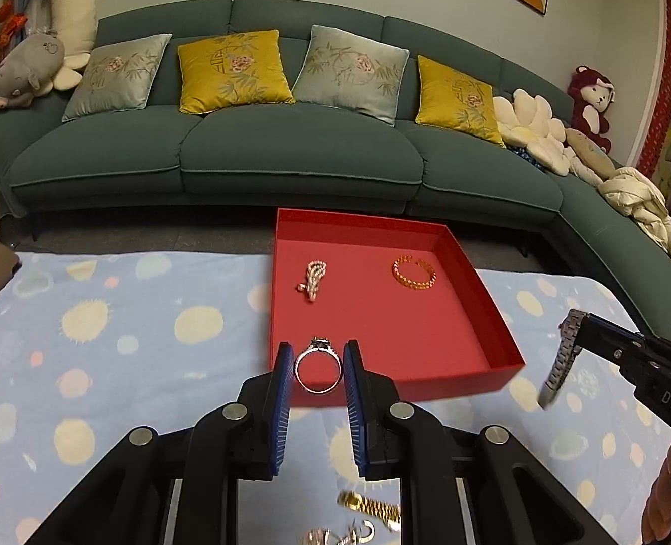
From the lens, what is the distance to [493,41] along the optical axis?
122.2cm

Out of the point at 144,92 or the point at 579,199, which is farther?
the point at 579,199

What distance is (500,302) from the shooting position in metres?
0.395

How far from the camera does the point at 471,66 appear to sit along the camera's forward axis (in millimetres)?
1227

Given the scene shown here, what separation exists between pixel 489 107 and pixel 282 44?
0.953 m

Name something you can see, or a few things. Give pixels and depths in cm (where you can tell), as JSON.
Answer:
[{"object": "pearl-like bracelet", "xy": [313, 276]}, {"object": "red tray", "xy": [494, 310], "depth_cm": 31.0}, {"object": "silver ring", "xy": [317, 370]}, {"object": "gold watch", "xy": [369, 506], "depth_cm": 18.6}, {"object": "blue patterned cloth", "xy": [93, 339], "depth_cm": 23.9}, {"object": "green sofa", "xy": [268, 154], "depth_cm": 76.9}]

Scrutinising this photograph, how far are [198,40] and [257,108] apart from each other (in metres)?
0.528

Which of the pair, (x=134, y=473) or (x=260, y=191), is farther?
(x=260, y=191)

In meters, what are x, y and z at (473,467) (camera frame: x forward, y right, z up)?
(0.059, 0.034, -0.047)

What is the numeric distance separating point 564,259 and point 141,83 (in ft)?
5.926

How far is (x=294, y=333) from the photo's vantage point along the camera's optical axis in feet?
0.988

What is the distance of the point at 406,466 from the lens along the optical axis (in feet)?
0.195

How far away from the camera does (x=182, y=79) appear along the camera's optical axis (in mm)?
909

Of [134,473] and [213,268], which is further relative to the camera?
[213,268]

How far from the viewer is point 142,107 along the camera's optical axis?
2.836 ft

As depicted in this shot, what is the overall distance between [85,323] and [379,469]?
1.095ft

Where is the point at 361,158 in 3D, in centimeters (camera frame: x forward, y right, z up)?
(82.7, 7.5, 31.8)

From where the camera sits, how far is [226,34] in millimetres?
1017
